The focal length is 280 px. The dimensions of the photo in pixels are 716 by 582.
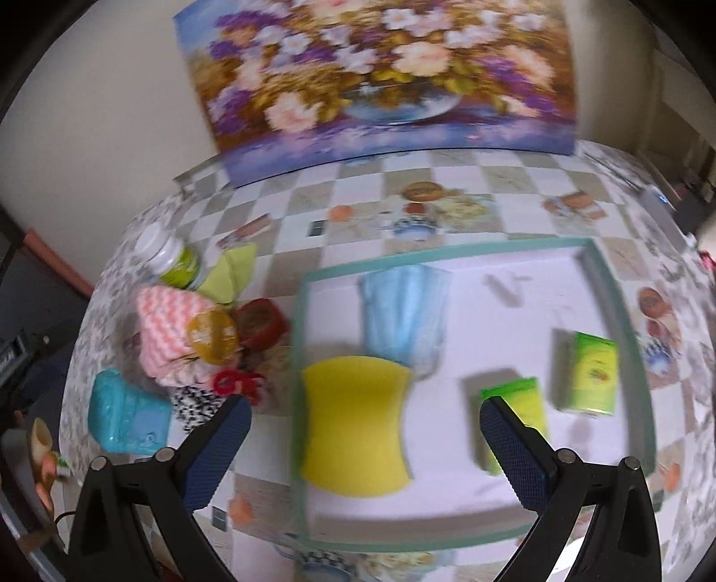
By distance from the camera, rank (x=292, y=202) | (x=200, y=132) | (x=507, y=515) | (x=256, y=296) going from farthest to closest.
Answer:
(x=200, y=132) > (x=292, y=202) > (x=256, y=296) > (x=507, y=515)

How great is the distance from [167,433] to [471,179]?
0.480 m

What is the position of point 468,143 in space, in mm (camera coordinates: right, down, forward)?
(154, -249, 324)

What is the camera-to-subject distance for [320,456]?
0.169 m

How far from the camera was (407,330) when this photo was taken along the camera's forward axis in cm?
20.6

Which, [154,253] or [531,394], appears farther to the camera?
[154,253]

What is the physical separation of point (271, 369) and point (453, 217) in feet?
0.802

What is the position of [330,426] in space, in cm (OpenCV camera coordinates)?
(-2.2, 7.5, 17.5)

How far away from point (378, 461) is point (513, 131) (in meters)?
0.439

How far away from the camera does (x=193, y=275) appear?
0.310 m

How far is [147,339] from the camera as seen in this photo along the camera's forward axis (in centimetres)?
22.2

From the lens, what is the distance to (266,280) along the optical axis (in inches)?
11.73

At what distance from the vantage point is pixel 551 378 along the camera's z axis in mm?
182

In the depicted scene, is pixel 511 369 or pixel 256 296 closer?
pixel 511 369

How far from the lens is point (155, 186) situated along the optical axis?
1.661 ft

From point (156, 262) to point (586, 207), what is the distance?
1.768ft

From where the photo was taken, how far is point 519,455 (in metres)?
0.069

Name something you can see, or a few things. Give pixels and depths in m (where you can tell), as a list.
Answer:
- teal packet (121, 416)
- yellow sponge (353, 425): 0.170 m
- flower painting (380, 76)
- orange-lidded jar (212, 335): 0.213 m
- lime cloth (228, 272): 0.304 m
- black-and-white cloth (196, 403): 0.212 m
